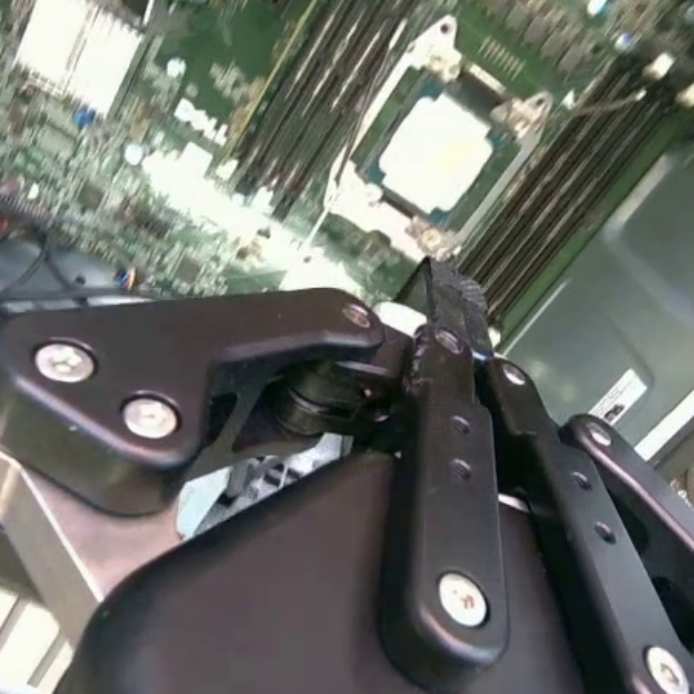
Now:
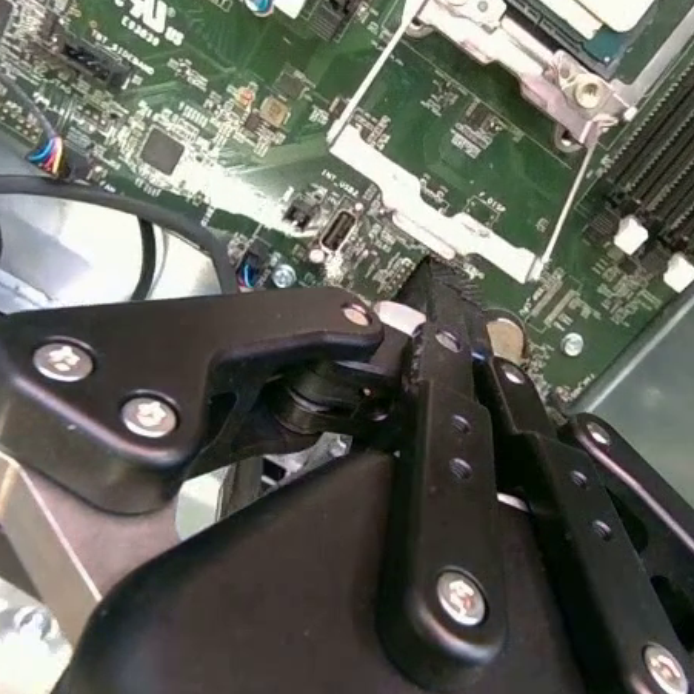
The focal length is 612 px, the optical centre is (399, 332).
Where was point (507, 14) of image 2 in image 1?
[382, 199]
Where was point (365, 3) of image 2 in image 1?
[304, 193]
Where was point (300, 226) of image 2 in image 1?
hidden
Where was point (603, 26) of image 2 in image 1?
[435, 208]
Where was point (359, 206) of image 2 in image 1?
hidden
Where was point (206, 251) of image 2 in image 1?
hidden
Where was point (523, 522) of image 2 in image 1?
on the gripper
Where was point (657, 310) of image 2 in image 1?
hidden
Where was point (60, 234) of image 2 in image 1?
hidden
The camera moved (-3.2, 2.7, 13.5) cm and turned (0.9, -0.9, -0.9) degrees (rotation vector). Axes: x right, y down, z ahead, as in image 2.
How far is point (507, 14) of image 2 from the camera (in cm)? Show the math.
In image 1: (382, 199)
Lens distortion: small
Corrected for the turn = (382, 199) rotated by (-0.9, 0.9, 0.9) degrees = (394, 209)
Parallax in y = 209 - 14 = 195 px
Pixels from centre = 209 - 332 = -123 px
Depth = (focal length * move down - pixels from centre * move ahead) / parallax = (612 * 2.7 - (-123) * 13.5) / 195 = (1652.4 - (-1660.5)) / 195 = 3312.9 / 195 = 17.0 cm
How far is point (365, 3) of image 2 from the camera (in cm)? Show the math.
In image 1: (304, 193)
Lens distortion: small
Corrected for the turn = (304, 193) rotated by (-0.9, 0.9, 0.9) degrees = (316, 202)
Parallax in y = 202 - 3 = 199 px
Pixels from centre = 202 - 332 = -130 px
Depth = (focal length * move down - pixels from centre * move ahead) / parallax = (612 * 2.7 - (-130) * 13.5) / 199 = (1652.4 - (-1755)) / 199 = 3407.4 / 199 = 17.1 cm
